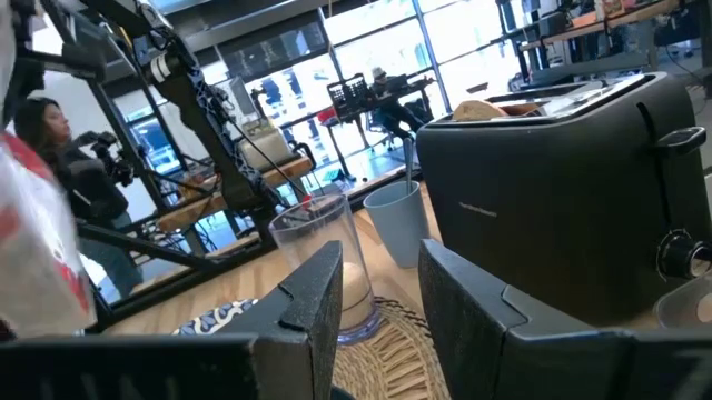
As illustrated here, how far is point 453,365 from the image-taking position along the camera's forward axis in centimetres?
8.8

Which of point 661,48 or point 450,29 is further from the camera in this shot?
point 450,29

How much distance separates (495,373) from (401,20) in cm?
473.6

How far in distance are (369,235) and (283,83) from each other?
3.834m

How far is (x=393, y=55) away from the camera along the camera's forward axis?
435.4 cm

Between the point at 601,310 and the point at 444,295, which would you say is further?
the point at 601,310

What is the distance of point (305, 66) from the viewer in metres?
4.144

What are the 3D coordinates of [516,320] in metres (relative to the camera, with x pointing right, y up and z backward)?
(0.029, -0.021, -0.064)

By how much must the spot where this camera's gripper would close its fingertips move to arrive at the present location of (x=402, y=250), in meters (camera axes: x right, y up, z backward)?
(0.053, -0.048, -0.375)

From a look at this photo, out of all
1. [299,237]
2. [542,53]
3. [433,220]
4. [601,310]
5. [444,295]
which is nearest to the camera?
[444,295]

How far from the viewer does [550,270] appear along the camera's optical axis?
0.959ft

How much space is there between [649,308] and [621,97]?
162mm

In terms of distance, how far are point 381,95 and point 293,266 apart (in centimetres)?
427.8

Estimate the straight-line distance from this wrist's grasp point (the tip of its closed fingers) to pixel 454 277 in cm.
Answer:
2.8

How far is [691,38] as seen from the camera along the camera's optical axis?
257.1 centimetres

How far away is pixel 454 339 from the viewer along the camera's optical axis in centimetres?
8.6

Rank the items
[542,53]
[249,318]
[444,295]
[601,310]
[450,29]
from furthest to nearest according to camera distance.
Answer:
[450,29], [542,53], [601,310], [444,295], [249,318]

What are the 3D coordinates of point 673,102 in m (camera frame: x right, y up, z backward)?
(0.228, 0.070, -0.255)

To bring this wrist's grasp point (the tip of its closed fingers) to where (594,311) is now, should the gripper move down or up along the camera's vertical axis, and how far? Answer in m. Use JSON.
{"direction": "down", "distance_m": 0.068}

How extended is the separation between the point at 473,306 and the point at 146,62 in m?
0.690

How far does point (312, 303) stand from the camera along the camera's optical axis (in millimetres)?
67

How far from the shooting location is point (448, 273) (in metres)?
0.087

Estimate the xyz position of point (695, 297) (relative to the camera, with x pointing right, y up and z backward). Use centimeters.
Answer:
(25.4, -7.2, -26.6)

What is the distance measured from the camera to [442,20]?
167.01 inches

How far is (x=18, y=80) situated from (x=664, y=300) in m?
0.625

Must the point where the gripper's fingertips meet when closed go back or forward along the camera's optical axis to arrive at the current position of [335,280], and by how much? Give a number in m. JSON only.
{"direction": "back", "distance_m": 0.026}

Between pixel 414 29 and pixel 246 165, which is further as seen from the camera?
pixel 414 29
